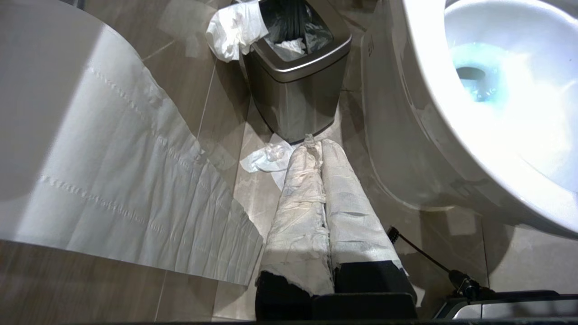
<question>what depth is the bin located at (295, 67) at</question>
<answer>Roughly 20.7 in from the viewpoint.</answer>
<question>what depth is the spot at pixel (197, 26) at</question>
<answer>Roughly 18.6 in from the viewpoint.</answer>
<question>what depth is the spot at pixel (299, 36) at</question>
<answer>Roughly 27.4 in from the viewpoint.</answer>
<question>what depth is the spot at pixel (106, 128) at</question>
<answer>Roughly 5.6 in from the viewpoint.</answer>
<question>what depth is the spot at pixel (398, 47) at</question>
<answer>Roughly 17.8 in from the viewpoint.</answer>
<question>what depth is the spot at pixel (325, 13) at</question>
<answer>Roughly 22.8 in from the viewpoint.</answer>
